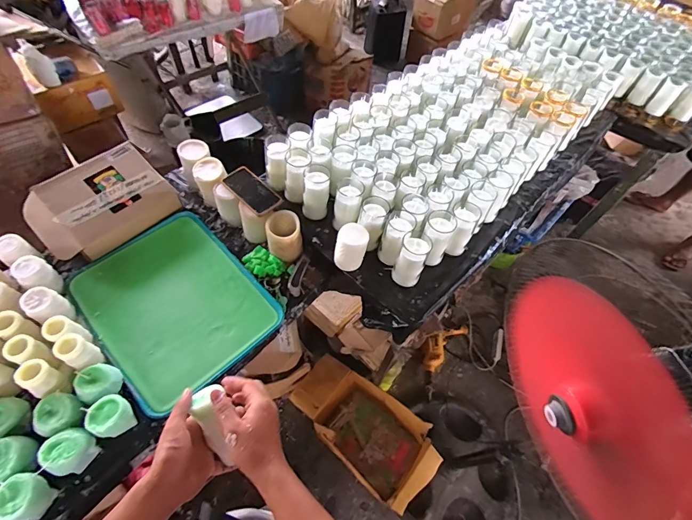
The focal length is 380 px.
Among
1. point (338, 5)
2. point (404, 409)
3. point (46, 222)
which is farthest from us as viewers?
point (338, 5)

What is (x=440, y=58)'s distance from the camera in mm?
1218

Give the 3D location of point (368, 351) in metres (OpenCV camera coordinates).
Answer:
(0.070, 0.282, 1.166)

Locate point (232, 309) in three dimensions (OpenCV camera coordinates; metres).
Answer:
(-0.263, 0.115, 0.875)

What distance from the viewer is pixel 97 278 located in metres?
0.88

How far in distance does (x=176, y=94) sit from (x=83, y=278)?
5.340 ft

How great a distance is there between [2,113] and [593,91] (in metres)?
1.77

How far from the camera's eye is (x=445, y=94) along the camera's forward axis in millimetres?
1131

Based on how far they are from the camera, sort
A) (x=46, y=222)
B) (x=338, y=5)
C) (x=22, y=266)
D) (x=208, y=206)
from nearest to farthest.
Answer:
(x=22, y=266)
(x=46, y=222)
(x=208, y=206)
(x=338, y=5)

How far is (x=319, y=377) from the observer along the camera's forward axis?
130.4cm

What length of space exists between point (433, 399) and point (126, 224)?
1185 millimetres

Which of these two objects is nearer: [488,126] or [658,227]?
[488,126]

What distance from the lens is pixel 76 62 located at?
4.502 ft

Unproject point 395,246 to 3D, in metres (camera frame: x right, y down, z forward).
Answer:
(0.112, -0.031, 0.859)

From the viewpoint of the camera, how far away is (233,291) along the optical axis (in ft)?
2.95

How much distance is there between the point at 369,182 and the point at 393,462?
38.15 inches

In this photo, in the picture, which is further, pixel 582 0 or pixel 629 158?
pixel 629 158

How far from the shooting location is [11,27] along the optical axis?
1061 mm

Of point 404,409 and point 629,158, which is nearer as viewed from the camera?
point 404,409

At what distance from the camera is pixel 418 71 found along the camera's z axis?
1.18 metres

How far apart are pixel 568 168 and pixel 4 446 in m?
1.50

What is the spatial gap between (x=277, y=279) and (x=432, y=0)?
7.253 feet

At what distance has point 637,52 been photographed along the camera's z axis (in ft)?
4.24
